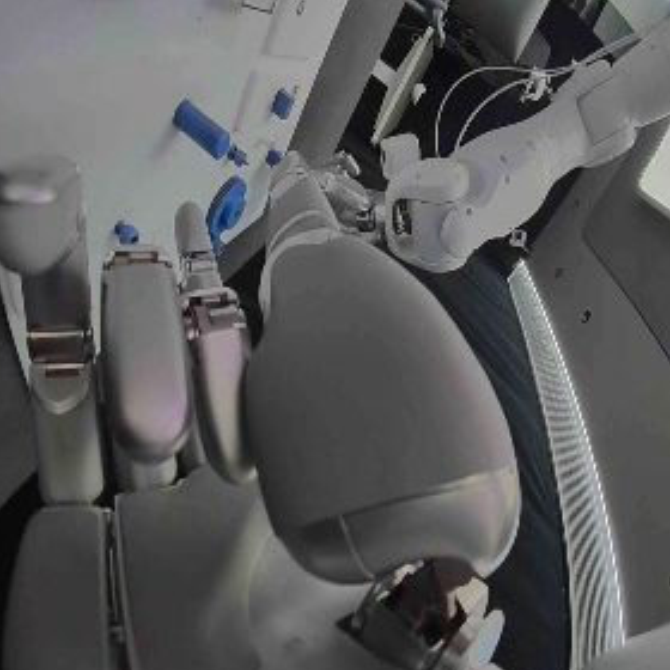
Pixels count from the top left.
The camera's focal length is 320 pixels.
depth of the spot at column 211, row 137
Answer in cm.
16.0 cm
Please compute the straight-line distance between the spot at column 113, row 15 and the spot at column 211, row 137. Answer in cm.
7.9 cm
Would you say the spot at column 568, row 283 sits under 340 cm away from the camera? (yes/no)
yes
Camera-to-spot at column 233, row 32 range in cm?
17.2 cm
need distance the spot at column 15, row 360 to the spot at column 13, row 474
Answer in cm.
13.7 cm
Please tell me whether the spot at column 80, row 89 or the spot at column 15, row 360 is farther from the camera.
the spot at column 15, row 360
How far off is the spot at column 13, row 474 from whoever took this picture in cm?
19.9 cm
How far is the spot at column 113, row 15 from where the picture was taken in cm?
8.8 cm
